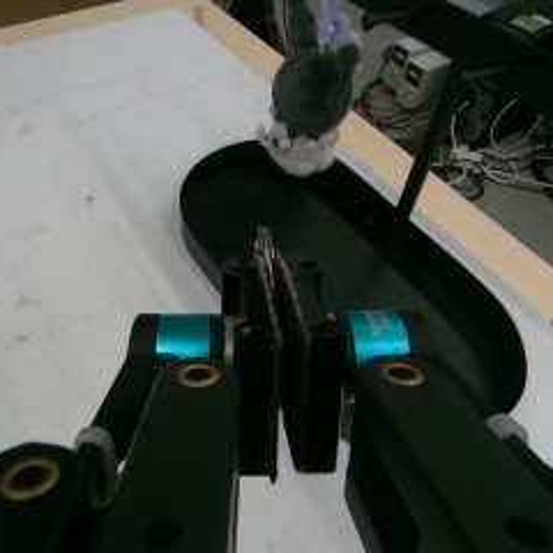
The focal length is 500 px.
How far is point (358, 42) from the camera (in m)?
0.328
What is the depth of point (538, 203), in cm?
139.1
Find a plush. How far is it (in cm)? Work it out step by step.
Position in the image: (312, 77)
Opposite edges: (275, 77), (351, 95)
Size in pixels = sqrt((351 - 275)^2 + (95 - 77)^2) = 78 px
Real size: about 5.7 cm
Distance from the camera = focal length * real size / size in pixels = 500 * 5.7 / 78 = 36.5 cm
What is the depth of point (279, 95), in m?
0.364
